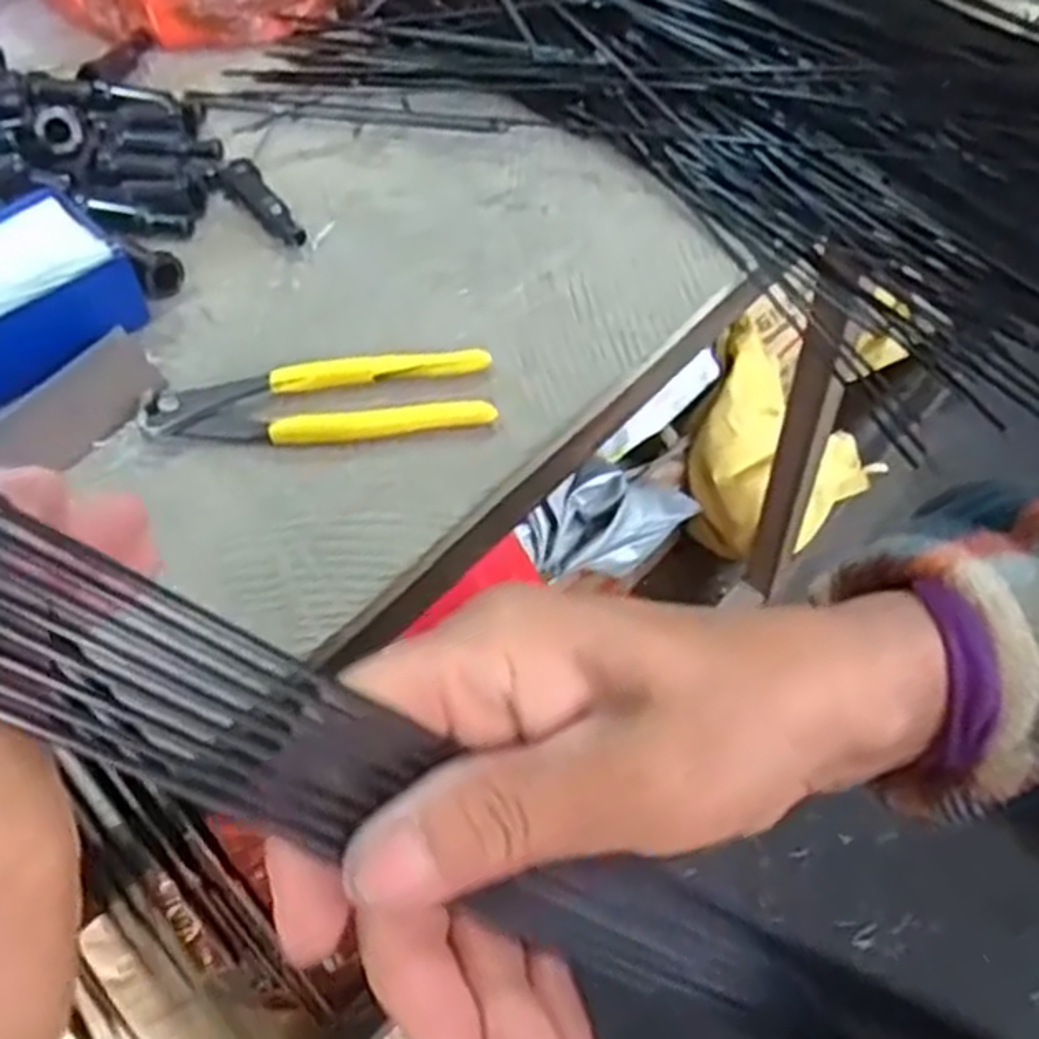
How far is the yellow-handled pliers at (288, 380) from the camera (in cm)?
48.6
